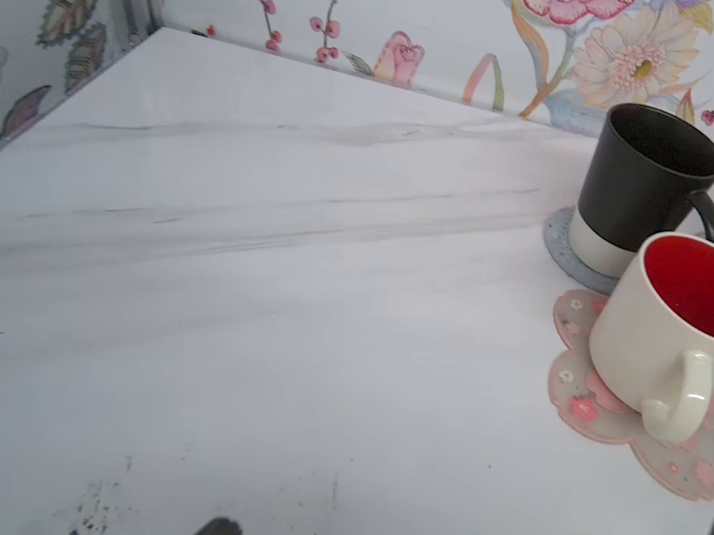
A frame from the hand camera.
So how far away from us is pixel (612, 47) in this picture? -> 49.5 centimetres
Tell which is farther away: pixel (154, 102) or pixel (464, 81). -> pixel (464, 81)
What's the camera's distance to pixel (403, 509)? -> 23.9 centimetres
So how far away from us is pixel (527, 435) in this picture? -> 26.6 centimetres
